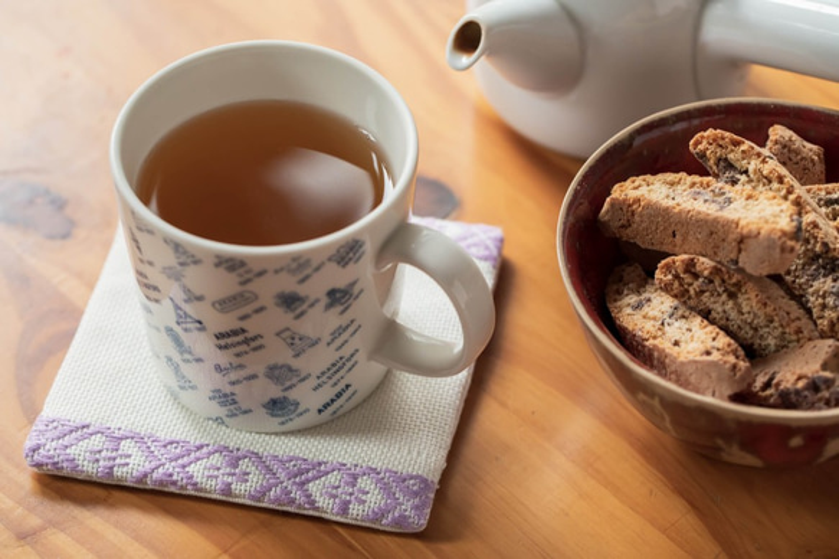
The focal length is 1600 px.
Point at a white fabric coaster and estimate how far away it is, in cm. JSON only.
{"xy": [249, 464], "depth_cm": 47.2}
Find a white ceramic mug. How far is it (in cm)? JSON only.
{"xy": [301, 288], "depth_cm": 43.3}
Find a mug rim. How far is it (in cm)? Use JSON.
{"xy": [262, 249], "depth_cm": 42.2}
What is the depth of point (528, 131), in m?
0.567
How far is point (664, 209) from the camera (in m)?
0.463
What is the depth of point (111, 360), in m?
0.496
